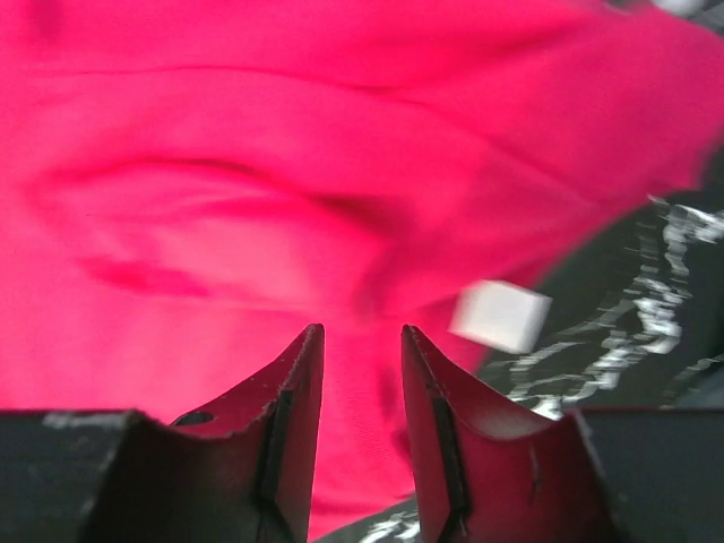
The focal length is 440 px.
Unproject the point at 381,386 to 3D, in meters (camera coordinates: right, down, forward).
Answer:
(0.007, 0.053, 0.214)

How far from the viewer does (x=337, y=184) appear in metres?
0.175

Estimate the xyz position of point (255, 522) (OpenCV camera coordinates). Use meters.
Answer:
(-0.017, 0.037, 0.067)

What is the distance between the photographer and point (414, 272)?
0.625 ft

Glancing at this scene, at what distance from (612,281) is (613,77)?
8.5cm

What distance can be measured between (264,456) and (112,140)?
15.9 centimetres

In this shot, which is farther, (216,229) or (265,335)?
(265,335)

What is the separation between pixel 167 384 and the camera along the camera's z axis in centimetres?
22.3

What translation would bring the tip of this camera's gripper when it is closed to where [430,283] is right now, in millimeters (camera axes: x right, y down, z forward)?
(29, -16, 43)

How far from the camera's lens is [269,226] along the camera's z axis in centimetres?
17.9

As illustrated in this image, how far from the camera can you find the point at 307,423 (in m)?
0.107

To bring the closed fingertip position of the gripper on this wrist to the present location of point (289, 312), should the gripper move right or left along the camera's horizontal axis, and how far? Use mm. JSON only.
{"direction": "left", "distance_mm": 33}

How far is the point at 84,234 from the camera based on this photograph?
191mm

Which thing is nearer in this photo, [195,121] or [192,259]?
[195,121]

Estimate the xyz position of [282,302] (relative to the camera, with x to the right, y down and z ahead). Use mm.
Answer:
(-37, 12, 196)

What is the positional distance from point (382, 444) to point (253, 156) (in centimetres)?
14.8

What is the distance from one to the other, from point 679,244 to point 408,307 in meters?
0.117

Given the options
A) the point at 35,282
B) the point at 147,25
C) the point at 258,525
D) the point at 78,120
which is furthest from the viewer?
the point at 35,282

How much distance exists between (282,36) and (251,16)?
12mm

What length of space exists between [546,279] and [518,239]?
0.083ft

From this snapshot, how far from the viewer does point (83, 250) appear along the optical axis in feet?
0.636

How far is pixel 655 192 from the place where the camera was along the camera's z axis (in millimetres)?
177

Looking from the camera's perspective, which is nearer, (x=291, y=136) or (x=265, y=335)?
(x=291, y=136)

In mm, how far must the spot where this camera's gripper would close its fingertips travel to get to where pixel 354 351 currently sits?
61

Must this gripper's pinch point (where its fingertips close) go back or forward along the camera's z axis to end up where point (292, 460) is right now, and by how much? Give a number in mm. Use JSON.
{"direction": "back", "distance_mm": 63}

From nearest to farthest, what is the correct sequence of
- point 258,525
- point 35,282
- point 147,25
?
point 258,525
point 147,25
point 35,282

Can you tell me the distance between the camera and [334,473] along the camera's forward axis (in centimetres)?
23.2
